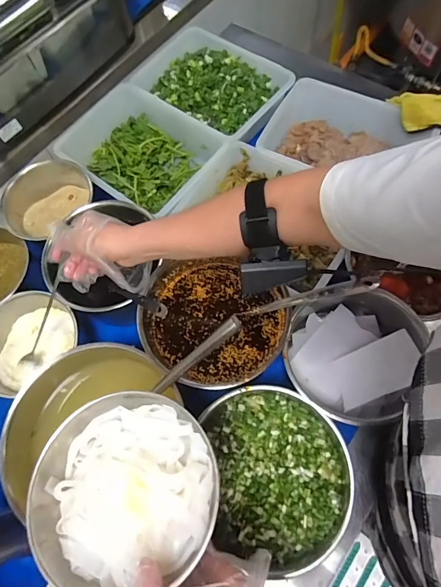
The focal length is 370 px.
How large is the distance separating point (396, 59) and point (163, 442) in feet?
5.789

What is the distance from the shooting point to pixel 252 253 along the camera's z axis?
37.2 cm

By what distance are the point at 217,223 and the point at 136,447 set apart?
0.228 m

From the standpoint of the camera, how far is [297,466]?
45.4 cm

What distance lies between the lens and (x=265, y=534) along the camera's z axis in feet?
1.372

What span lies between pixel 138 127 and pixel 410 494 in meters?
0.708

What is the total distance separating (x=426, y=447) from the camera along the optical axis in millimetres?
251

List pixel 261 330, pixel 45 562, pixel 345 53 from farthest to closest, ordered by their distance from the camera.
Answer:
pixel 345 53, pixel 261 330, pixel 45 562

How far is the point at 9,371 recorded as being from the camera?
1.806 feet

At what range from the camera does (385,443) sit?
470 mm

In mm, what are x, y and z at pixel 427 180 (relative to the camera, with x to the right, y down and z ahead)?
(131, -72, 232)

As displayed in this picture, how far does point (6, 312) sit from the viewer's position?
0.592 meters

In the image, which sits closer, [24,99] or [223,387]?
[223,387]

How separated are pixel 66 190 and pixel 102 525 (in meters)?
0.560

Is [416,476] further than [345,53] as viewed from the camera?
No

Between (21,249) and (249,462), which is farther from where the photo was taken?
(21,249)

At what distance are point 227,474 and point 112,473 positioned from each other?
185 mm

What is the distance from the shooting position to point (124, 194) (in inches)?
24.70

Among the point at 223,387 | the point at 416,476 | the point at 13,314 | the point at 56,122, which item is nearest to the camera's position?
the point at 416,476

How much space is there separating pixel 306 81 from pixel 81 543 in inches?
30.37

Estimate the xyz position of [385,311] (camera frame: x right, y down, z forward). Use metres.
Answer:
(0.221, 0.024, 0.489)

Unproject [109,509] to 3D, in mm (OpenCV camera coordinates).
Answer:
(-94, 182, 308)

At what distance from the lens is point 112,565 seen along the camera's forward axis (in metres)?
0.294
